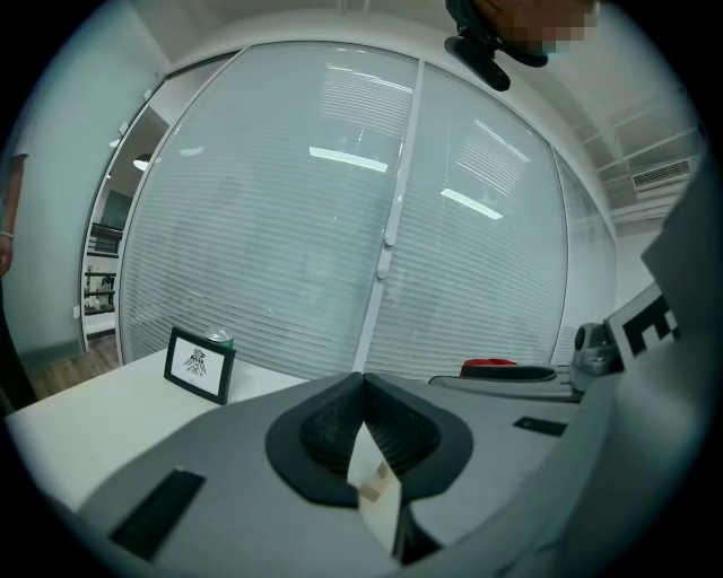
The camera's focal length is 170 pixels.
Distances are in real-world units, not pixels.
Input: What's the straight distance from pixel (x=273, y=261) over to pixel (x=421, y=193)? Tell me briefly.
Output: approx 481 mm
Input: Is pixel (x=458, y=306) in excess of 700 mm from the lens? Reply YES or NO.
Output: NO
Input: Compared with pixel (x=273, y=261), is pixel (x=454, y=338) closer to the camera? Reply YES or NO.
Output: NO
Input: Where along the depth axis is pixel (x=442, y=262), counting from the camera? Tell me briefly.
Output: Close to 486 mm.
Input: distance camera pixel (x=495, y=349)
Tell me briefly.
Output: Pixel (x=495, y=349) sits about 524 mm away.
Input: Compute the depth of pixel (x=348, y=335) in camera coordinates. Tell me briefly.
Output: About 461 mm.
Input: What's the distance from my viewpoint to pixel (x=421, y=193)? Tell me briefly.
Output: About 473 mm from the camera.
Input: Let me check the distance from pixel (x=458, y=306) to pixel (x=348, y=335). Tell me briefly.
Output: I get 353 mm.
